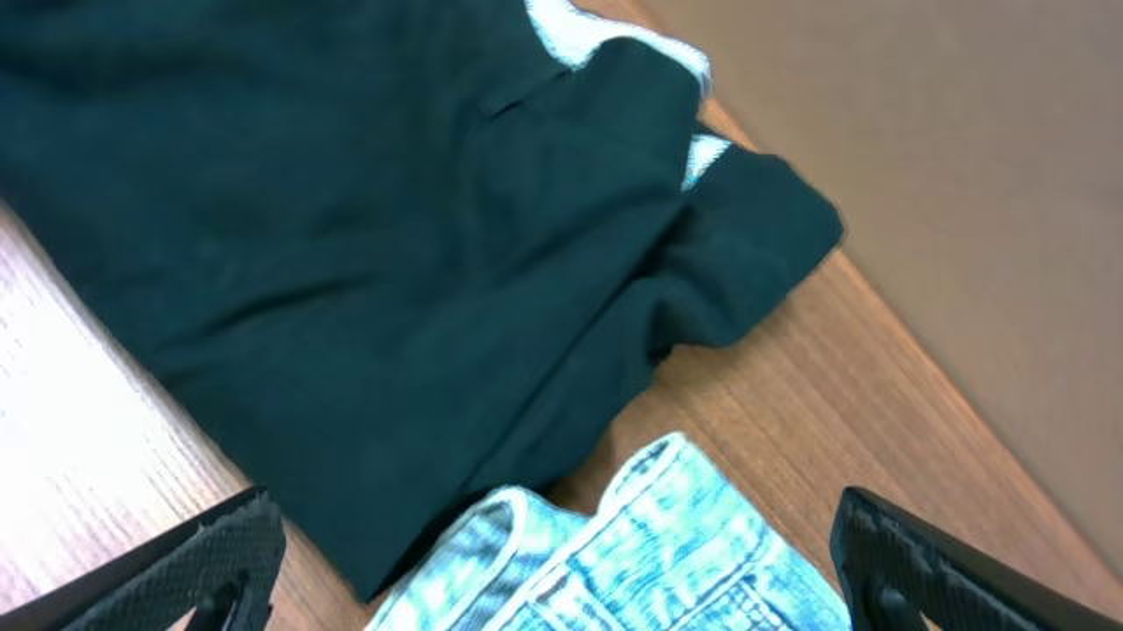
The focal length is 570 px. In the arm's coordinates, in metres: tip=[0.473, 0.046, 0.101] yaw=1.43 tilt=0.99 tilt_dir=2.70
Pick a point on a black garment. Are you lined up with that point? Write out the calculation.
Black garment: at (357, 209)
Spot straight below the gripper: (442, 551)
Error right in the picture: about -0.040 m
Error up in the picture: about 0.104 m
Picture right, in the arm's axes = (cos(yaw), sin(yaw)) = (cos(1.43), sin(1.43)) = (0.140, 0.990)
Picture up, in the arm's axes = (-sin(yaw), cos(yaw)) = (-0.990, 0.140)
Move = error right * picture right + error up * picture up = -0.040 * (0.140, 0.990) + 0.104 * (-0.990, 0.140) = (-0.109, -0.025) m
Goal = tip + move = (0.473, 0.046) + (-0.109, -0.025) = (0.364, 0.021) m
Length of the move = sqrt((-0.109)^2 + (-0.025)^2) = 0.112 m
Lined up (within 0.02 m)? 0.112 >= 0.02, so no
